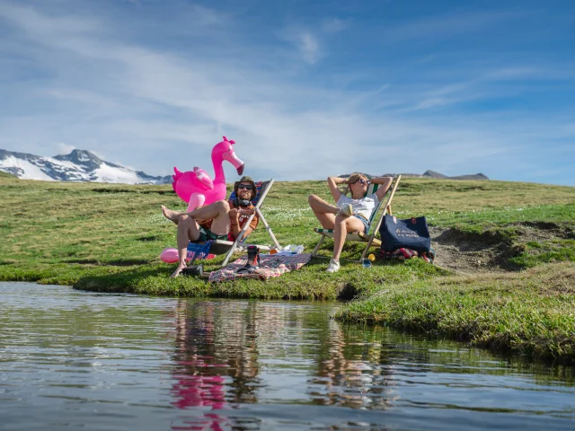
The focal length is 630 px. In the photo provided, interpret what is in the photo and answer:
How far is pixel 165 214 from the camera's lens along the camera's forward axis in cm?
1375

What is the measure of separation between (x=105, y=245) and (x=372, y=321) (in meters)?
19.5

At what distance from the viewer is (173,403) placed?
11.4 ft

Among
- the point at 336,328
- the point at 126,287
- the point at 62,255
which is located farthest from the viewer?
the point at 62,255

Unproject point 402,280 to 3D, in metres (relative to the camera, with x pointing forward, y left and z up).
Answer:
(12.12, -2.20, -1.25)

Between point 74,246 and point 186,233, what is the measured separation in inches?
560

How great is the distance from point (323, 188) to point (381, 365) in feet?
146

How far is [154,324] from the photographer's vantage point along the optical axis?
738 centimetres

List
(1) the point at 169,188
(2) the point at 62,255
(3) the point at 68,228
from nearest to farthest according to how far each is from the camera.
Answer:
(2) the point at 62,255 < (3) the point at 68,228 < (1) the point at 169,188

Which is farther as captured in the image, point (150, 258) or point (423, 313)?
point (150, 258)

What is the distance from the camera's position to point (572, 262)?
11.5 meters

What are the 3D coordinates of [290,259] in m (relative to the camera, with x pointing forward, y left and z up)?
(14.41, -0.07, -1.00)

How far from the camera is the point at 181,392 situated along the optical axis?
3738mm

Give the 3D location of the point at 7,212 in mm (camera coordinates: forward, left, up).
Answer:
(41438, 18416, 207)

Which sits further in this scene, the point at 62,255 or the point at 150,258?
the point at 62,255

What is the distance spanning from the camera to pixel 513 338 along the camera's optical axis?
5793mm

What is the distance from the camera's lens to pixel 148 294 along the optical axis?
12469mm

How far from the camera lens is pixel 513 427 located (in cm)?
320

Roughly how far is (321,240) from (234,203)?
221cm

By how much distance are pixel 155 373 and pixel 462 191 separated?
155ft

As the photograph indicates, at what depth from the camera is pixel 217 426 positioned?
308 cm

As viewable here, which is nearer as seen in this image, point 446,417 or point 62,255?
point 446,417

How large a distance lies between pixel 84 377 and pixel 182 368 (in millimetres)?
680
